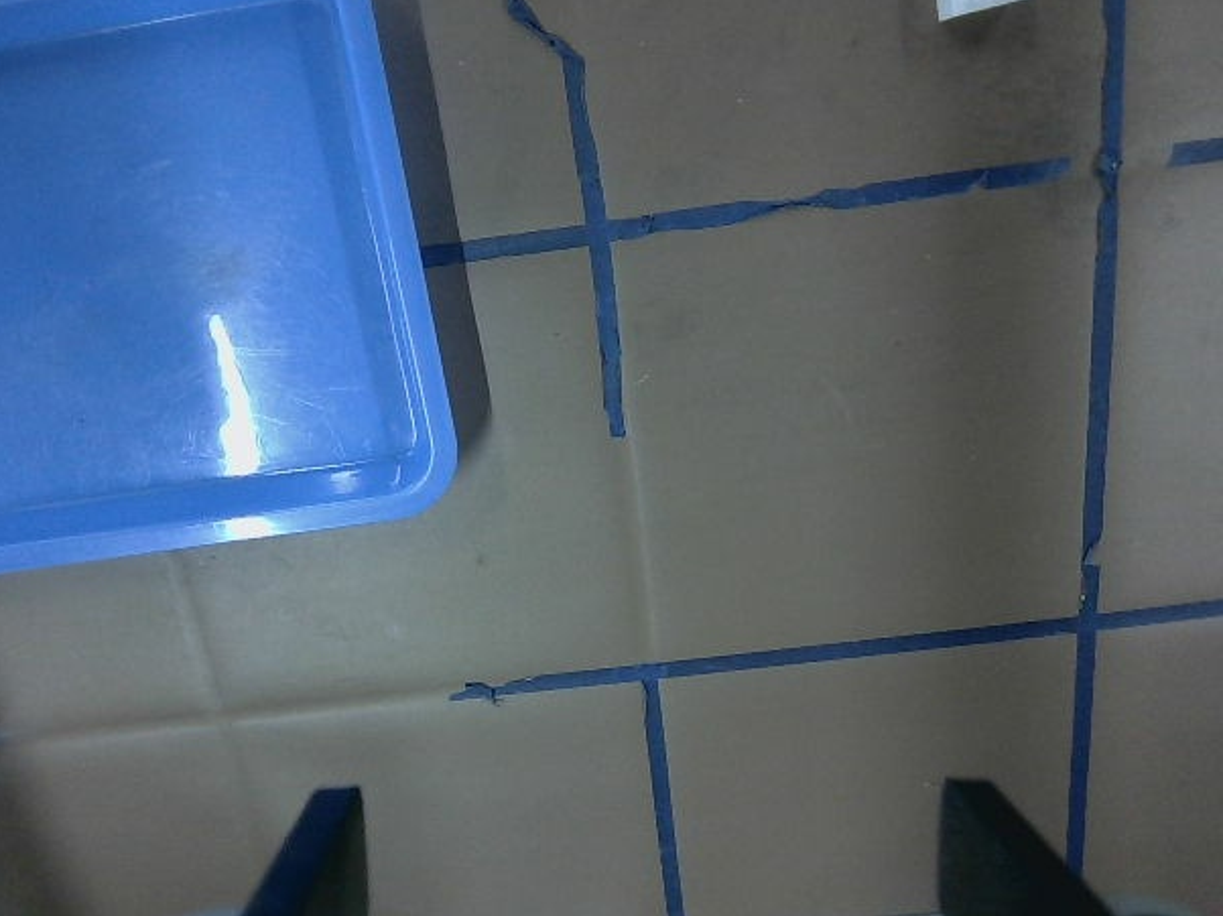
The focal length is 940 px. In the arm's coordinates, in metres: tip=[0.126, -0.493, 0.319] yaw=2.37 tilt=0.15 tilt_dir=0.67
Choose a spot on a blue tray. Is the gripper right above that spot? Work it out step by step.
Blue tray: at (181, 346)
Going straight down, the gripper lands at: (614, 408)
Gap right in the picture ≈ -0.214 m
Gap up in the picture ≈ 0.036 m
Picture right, in the arm's axes = (cos(yaw), sin(yaw)) = (cos(2.37), sin(2.37)) = (-0.717, 0.697)
Picture up, in the arm's axes = (-sin(yaw), cos(yaw)) = (-0.697, -0.717)
Move = gap right × picture right + gap up × picture up = -0.214 × (-0.717, 0.697) + 0.036 × (-0.697, -0.717) = (0.128, -0.175) m
Target = tip + move = (0.126, -0.493) + (0.128, -0.175) = (0.254, -0.668) m
Distance to move = √(0.128² + (-0.175)²) = 0.217 m
Lined up (within 0.02 m)? 0.217 ≥ 0.02, so no
